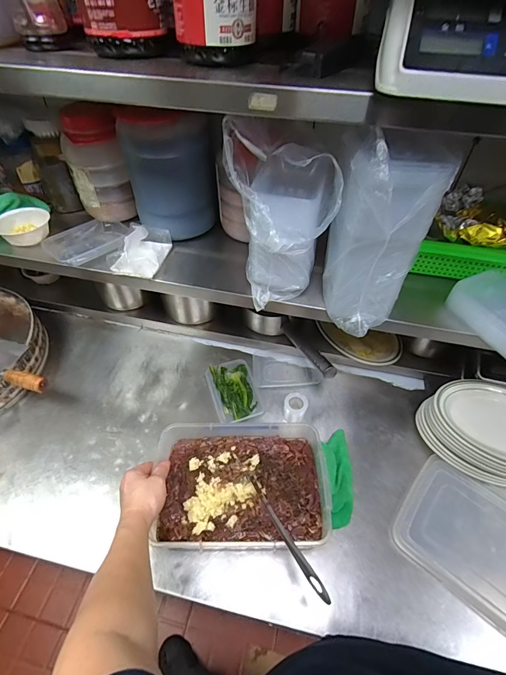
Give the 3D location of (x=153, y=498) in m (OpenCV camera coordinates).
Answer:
(-0.157, 0.254, 0.543)

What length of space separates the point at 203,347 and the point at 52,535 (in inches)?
19.87

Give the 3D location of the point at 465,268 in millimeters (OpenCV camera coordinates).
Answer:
(405, -130, 653)

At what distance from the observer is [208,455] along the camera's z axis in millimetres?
672

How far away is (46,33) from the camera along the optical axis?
0.513m

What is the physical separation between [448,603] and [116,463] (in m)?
0.651

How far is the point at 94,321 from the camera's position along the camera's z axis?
98.4 centimetres

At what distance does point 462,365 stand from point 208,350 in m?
0.617

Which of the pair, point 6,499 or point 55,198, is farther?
point 55,198

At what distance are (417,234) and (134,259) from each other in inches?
18.93

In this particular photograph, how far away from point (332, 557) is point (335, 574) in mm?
25

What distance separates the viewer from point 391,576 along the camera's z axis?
596 millimetres

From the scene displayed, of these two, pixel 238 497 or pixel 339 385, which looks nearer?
pixel 238 497

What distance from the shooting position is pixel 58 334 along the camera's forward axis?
3.158ft

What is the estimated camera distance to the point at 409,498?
0.676m

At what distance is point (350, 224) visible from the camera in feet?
1.582

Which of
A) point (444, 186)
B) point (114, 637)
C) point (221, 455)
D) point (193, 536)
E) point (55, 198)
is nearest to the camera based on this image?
point (114, 637)

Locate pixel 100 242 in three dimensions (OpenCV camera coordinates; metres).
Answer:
(-0.335, -0.208, 0.753)

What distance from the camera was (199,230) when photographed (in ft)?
2.516

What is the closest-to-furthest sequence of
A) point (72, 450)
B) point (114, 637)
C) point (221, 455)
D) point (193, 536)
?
point (114, 637) → point (193, 536) → point (221, 455) → point (72, 450)

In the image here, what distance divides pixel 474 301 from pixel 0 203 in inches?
38.86

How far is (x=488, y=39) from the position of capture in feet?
1.038
